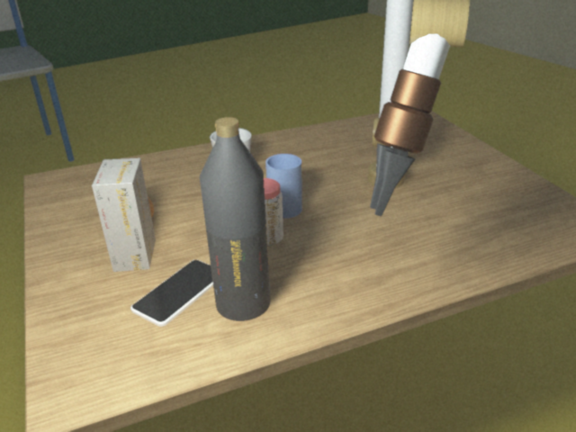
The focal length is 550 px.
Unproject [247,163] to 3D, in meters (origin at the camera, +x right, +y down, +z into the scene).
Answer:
(-0.053, -0.070, 0.741)

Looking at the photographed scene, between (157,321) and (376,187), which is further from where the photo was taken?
(157,321)

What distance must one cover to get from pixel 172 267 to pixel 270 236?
181 millimetres

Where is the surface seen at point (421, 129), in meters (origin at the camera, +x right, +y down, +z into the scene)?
(0.173, -0.113, 0.706)

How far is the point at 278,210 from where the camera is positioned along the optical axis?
988 millimetres

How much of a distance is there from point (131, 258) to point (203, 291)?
0.147m

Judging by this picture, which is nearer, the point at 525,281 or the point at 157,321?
the point at 157,321

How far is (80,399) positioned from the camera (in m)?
0.743

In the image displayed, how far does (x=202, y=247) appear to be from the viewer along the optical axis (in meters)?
1.024

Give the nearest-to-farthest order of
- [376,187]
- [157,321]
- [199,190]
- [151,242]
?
1. [376,187]
2. [157,321]
3. [151,242]
4. [199,190]

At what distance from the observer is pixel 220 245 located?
2.574ft

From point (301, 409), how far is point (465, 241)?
2.265 ft

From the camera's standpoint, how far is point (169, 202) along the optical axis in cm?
116.4

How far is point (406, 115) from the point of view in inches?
27.49

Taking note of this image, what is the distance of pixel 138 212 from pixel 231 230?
8.75 inches

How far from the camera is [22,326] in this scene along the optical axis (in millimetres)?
1742

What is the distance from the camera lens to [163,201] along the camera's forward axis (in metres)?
1.171

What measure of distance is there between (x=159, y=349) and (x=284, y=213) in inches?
15.36

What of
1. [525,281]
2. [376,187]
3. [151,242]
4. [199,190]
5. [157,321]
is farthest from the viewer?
[199,190]

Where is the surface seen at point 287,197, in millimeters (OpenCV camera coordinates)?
(-1, -36, 1077)

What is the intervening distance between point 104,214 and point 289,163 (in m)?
0.373

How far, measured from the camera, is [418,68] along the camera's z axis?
2.276 feet
